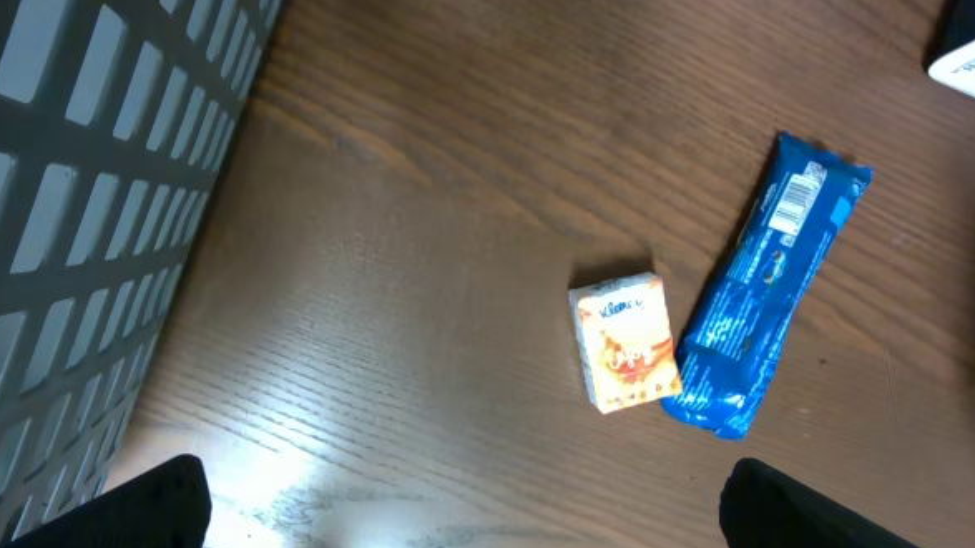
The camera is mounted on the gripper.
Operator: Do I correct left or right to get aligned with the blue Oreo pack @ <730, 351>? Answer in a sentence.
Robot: In the photo, the blue Oreo pack @ <730, 351> is found to the right of the gripper.
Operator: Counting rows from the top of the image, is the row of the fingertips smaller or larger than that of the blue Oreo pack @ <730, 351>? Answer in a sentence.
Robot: The row number is larger for the fingertips.
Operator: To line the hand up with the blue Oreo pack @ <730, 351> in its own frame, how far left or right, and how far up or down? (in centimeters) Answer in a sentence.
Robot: To center the blue Oreo pack @ <730, 351> on the tool axis, the gripper moves 16.5 centimeters right and 10.4 centimeters down.
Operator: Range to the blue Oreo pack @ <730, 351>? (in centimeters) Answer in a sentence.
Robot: Measured from the camera, the blue Oreo pack @ <730, 351> is 33.1 centimeters away.
